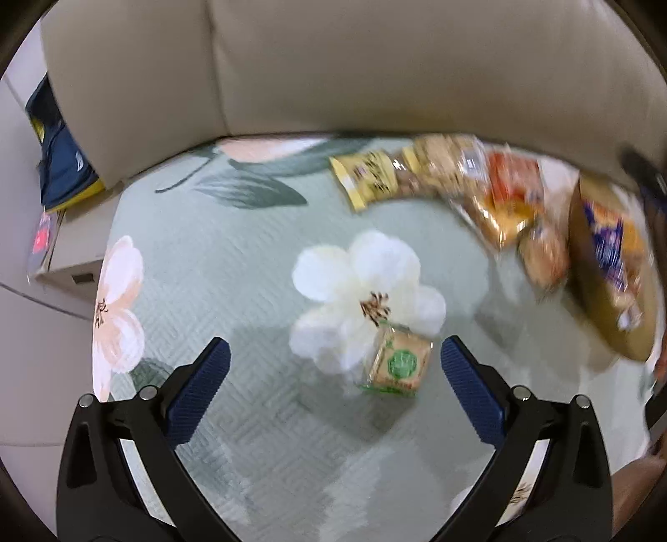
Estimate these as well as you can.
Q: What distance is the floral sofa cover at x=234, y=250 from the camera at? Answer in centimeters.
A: 22cm.
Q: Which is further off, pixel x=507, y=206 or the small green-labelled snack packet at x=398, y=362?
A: Pixel x=507, y=206.
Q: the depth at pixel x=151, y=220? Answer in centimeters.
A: 22cm.
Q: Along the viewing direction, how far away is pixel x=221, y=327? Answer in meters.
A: 0.20m.
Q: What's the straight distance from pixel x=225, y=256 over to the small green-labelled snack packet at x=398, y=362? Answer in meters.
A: 0.17m.
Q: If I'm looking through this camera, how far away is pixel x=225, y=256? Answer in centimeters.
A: 22cm.
